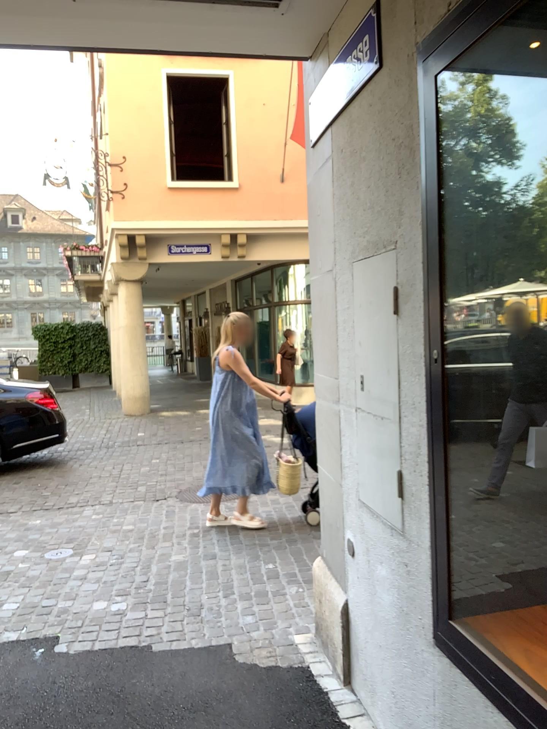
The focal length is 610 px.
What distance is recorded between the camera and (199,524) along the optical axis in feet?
16.2

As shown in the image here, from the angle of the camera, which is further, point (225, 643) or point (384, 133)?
point (225, 643)

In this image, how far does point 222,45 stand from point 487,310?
5.01 ft

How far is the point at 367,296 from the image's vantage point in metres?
2.13

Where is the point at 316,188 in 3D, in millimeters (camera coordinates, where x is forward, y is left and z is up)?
(2660, -181, 759)

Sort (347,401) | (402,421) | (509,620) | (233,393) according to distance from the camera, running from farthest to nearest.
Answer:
1. (233,393)
2. (347,401)
3. (402,421)
4. (509,620)

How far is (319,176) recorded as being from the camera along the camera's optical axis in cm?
261

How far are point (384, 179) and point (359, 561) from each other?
141cm

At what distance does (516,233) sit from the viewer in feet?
5.58

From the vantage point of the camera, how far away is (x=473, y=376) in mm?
1685

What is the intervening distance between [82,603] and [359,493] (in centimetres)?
207

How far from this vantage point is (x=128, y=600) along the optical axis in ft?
11.6

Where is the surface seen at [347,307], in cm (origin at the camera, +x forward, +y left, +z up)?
(235, -28, 21)

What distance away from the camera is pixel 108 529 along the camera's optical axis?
4.81 metres

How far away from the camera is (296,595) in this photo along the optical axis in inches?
139

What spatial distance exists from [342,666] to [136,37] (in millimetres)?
2624

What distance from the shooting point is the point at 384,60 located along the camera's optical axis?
6.14ft

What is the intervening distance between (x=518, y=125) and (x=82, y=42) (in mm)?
1611

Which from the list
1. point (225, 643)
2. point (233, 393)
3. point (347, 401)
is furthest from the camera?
point (233, 393)

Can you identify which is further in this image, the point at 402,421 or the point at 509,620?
the point at 402,421

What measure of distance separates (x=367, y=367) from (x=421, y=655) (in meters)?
0.93

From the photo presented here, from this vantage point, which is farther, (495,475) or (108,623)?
(108,623)

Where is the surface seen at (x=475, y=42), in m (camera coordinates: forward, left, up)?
(1.45, -0.48, 0.76)
